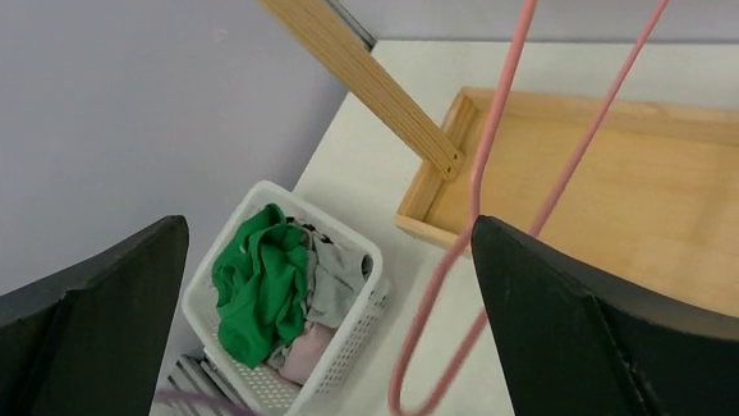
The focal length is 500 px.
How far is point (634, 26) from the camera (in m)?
0.654
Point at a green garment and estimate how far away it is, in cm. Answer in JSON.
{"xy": [260, 270], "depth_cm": 70.2}
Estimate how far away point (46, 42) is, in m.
0.710
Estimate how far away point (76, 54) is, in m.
0.737
